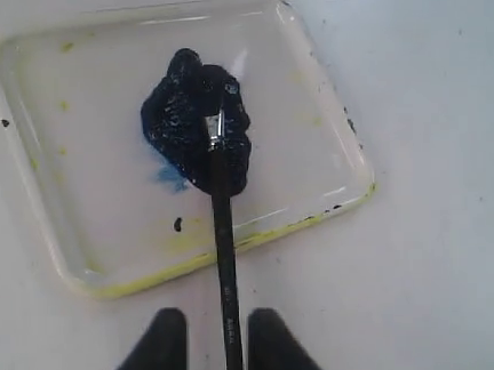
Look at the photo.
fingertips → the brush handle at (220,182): 10.7 in
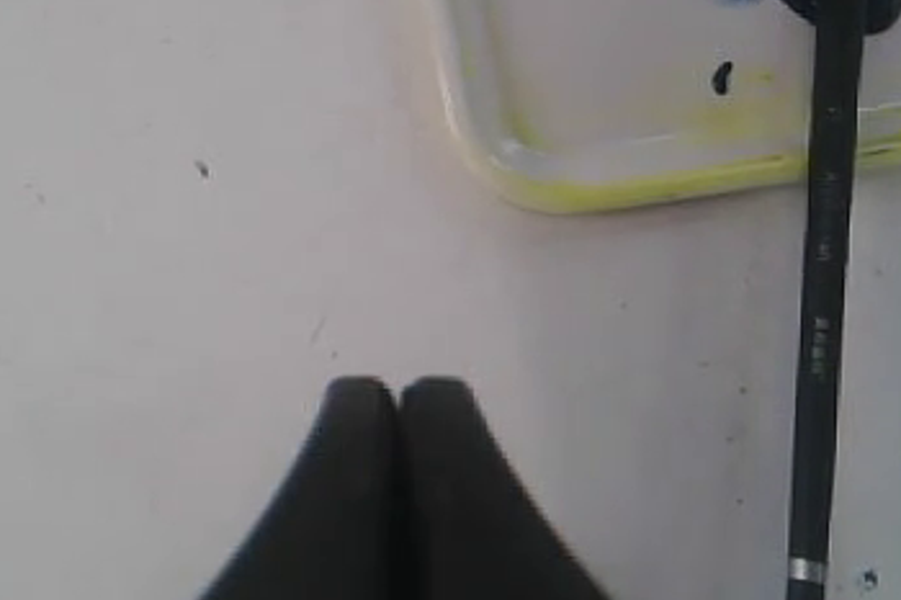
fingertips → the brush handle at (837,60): 10.8 in
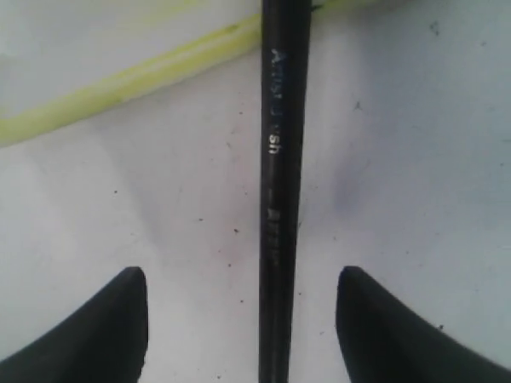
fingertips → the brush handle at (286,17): 2.9 in
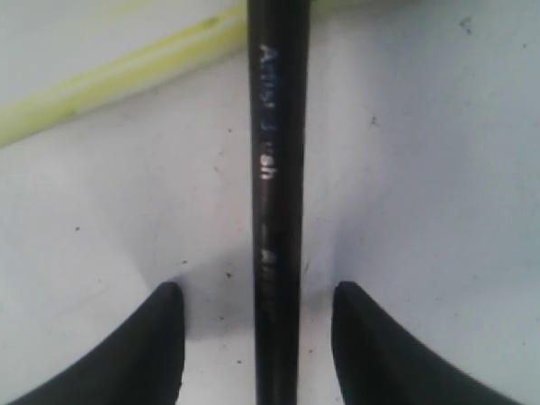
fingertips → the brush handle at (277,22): 3.0 in
